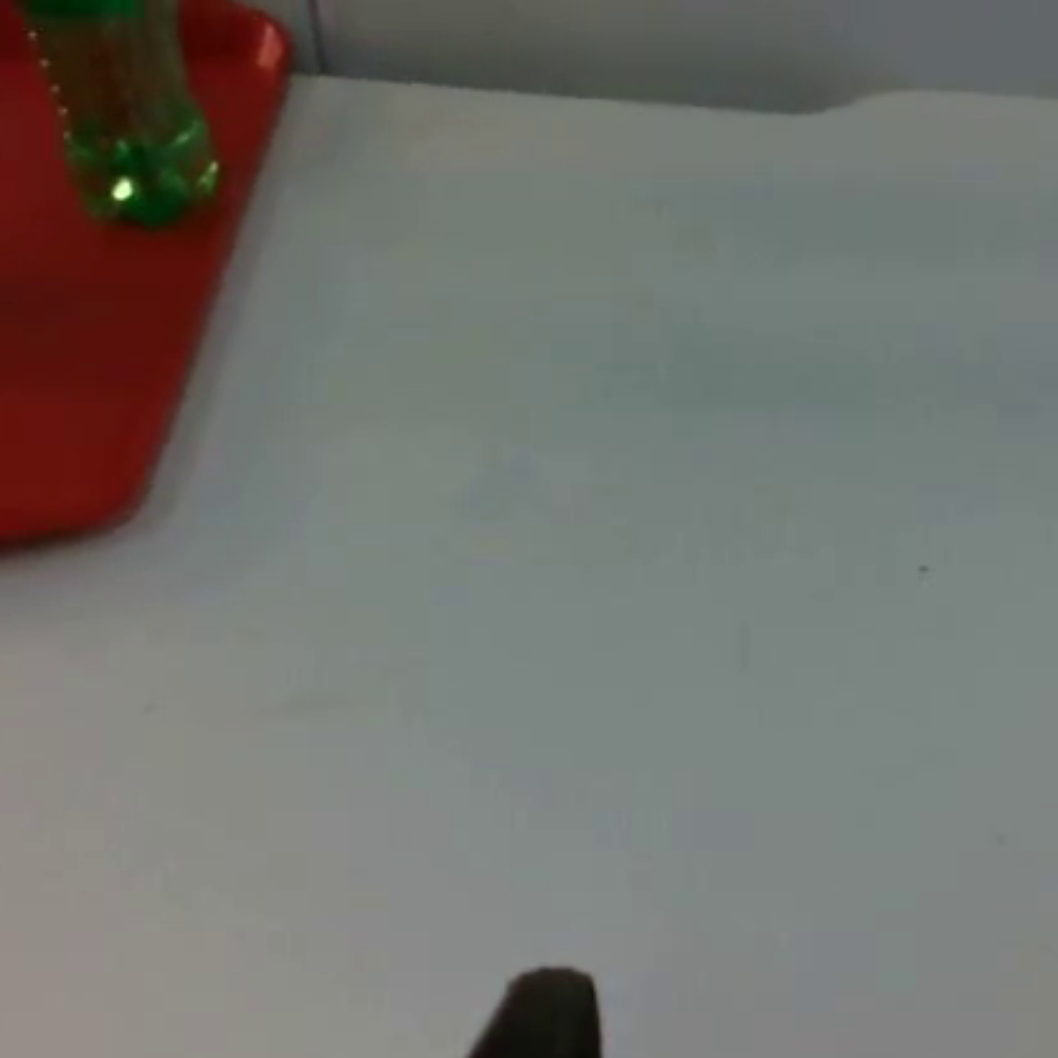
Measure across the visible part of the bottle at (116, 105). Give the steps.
Physical size ≈ 5.2 cm
Endpoints: (62, 119), (185, 88)
Size in the image = √((185 - 62)² + (119 - 88)²) = 127 px
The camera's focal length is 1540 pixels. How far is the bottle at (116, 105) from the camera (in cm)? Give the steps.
Depth = focal length × physical size / size in the image = 1540 × 5.2 / 127 = 63.1 cm
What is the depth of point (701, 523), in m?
0.548
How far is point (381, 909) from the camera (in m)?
0.448
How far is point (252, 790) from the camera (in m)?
0.476
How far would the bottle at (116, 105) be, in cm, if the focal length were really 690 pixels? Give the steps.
Depth = focal length × physical size / size in the image = 690 × 5.2 / 127 = 28.3 cm
